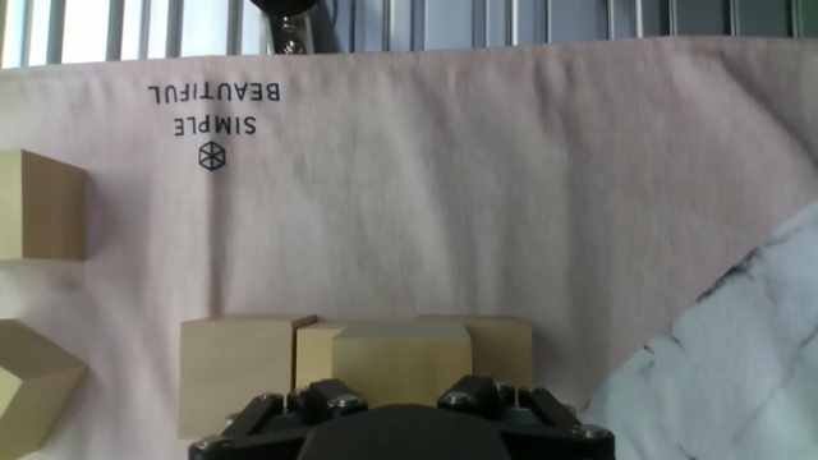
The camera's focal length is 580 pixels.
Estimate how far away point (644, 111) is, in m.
0.365
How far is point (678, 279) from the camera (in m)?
0.355
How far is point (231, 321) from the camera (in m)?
0.308
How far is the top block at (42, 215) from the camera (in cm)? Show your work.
Physical size ≈ 5.9 cm
Edge pixels: (42, 156), (42, 258)
Size in pixels = 258 - 156 = 102 px
Depth = focal length × physical size / size in pixels = 580 × 5.9 / 102 = 33.5 cm
